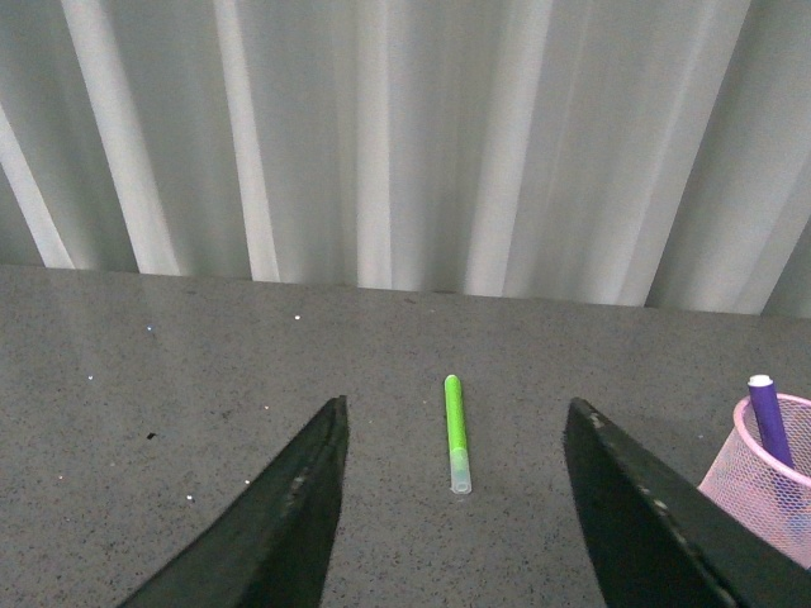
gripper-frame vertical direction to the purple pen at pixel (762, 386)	down
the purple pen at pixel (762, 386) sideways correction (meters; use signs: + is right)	+0.243
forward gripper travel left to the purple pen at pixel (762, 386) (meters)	0.201
